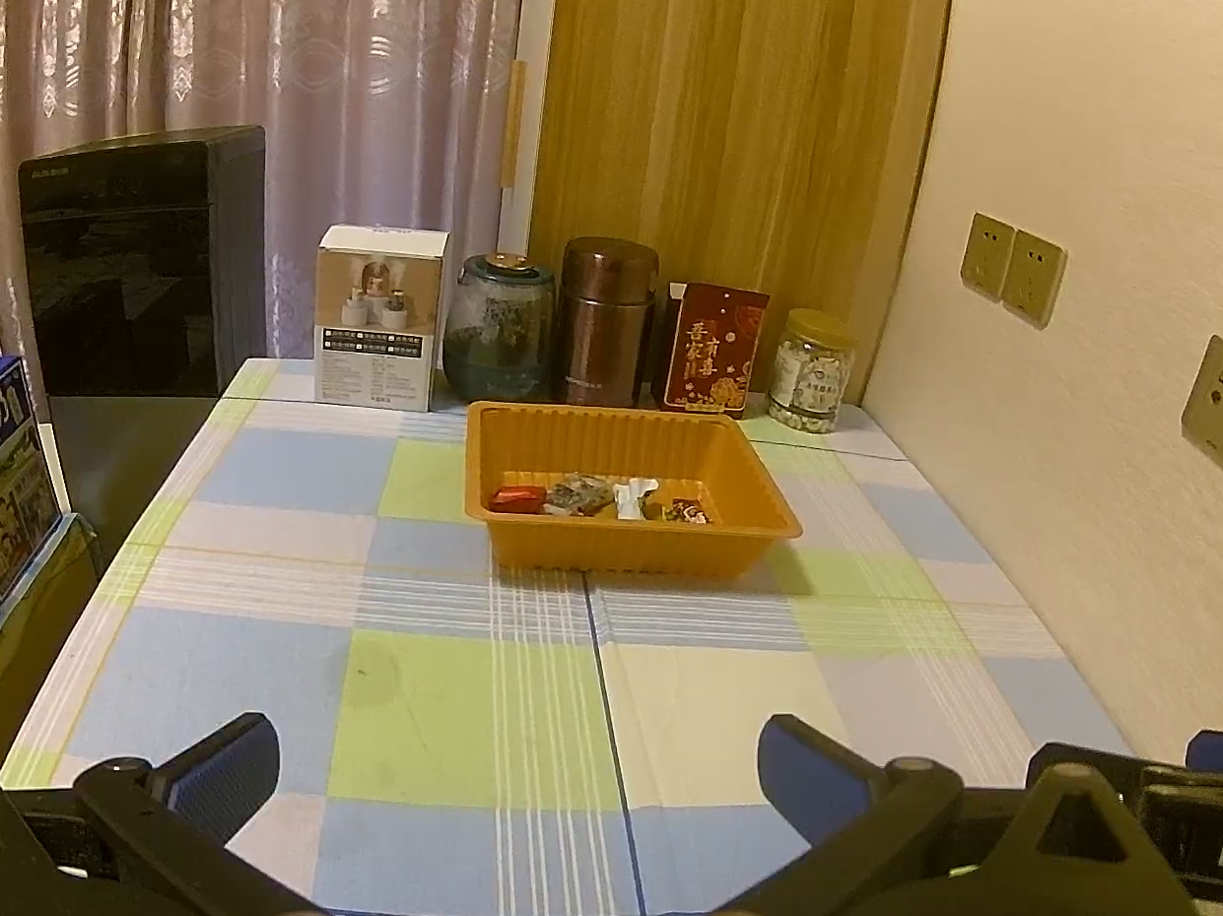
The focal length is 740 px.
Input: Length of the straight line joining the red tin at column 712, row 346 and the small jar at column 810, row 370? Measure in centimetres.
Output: 13.7 cm
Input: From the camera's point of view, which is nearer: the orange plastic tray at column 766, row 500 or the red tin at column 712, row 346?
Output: The orange plastic tray
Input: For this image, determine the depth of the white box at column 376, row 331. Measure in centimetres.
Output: 76.6 cm
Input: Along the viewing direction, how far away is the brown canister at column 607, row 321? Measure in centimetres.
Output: 80.8 cm
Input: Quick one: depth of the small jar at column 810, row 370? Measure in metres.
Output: 0.852 m
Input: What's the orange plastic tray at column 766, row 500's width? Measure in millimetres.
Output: 277 mm
